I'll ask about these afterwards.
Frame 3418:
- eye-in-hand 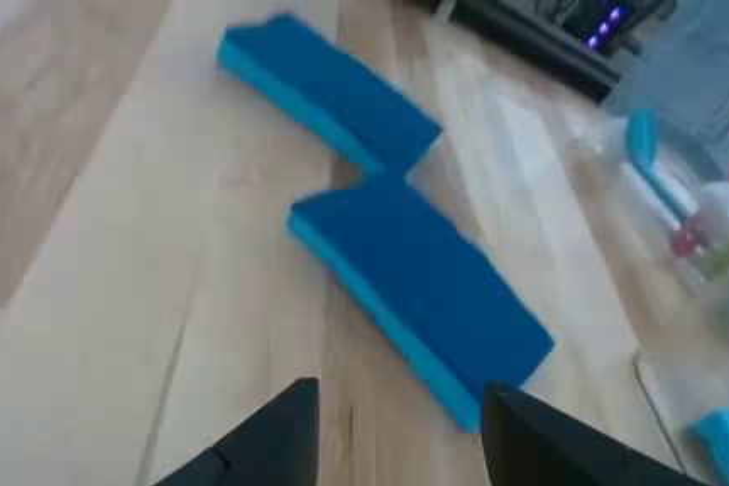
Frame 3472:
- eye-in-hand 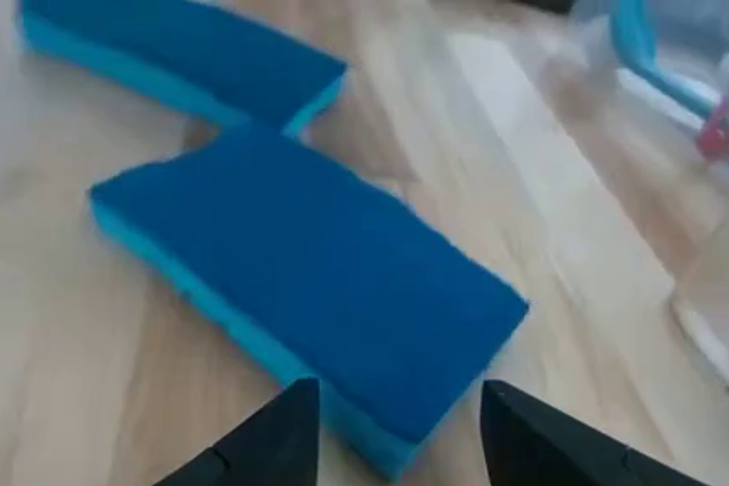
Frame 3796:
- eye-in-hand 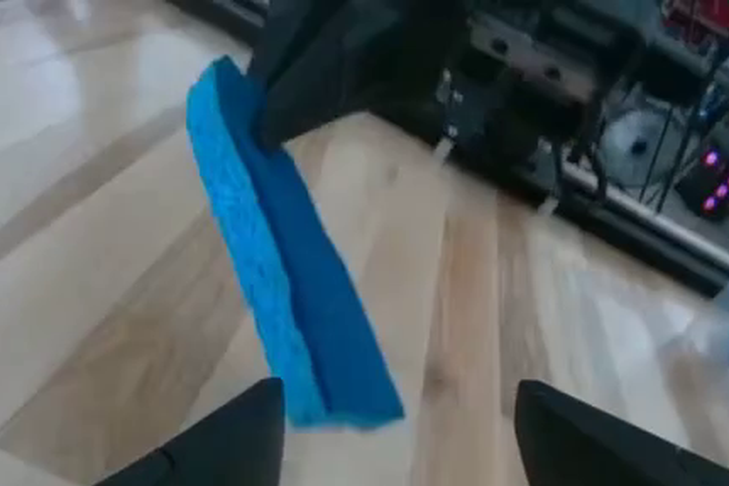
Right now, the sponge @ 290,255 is 2.7 inches from the gripper tips.
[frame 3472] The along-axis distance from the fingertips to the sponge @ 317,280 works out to 1.5 inches.
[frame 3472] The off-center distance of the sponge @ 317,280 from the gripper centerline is 0.7 inches to the left.
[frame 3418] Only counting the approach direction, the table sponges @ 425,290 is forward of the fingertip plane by 4.1 inches.
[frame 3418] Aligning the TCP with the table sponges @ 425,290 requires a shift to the right.
